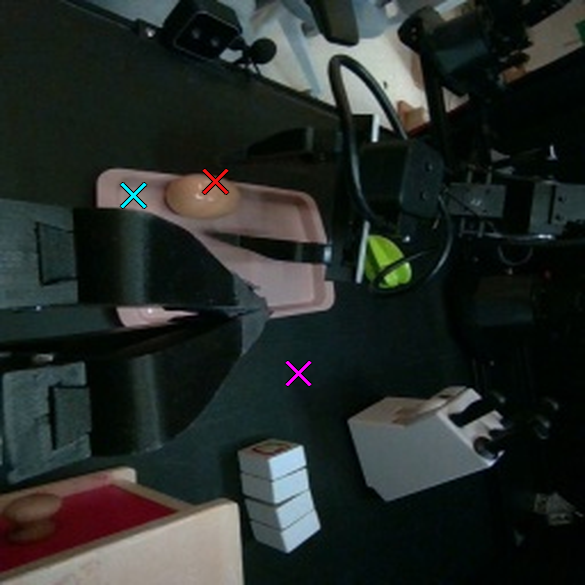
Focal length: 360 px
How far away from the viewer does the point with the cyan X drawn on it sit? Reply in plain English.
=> The depth of the point with the cyan X drawn on it is 32.1 cm.
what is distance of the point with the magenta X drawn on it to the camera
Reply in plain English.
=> The estimated depth of the point with the magenta X drawn on it from the camera is 41.4 cm.
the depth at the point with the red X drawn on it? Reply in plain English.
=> The camera's distance to the point with the red X drawn on it comes out to 32.8 cm.
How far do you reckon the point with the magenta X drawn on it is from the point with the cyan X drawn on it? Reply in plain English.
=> In the real scene, the point with the magenta X drawn on it and the point with the cyan X drawn on it are separated by 23.1 cm, point to point.
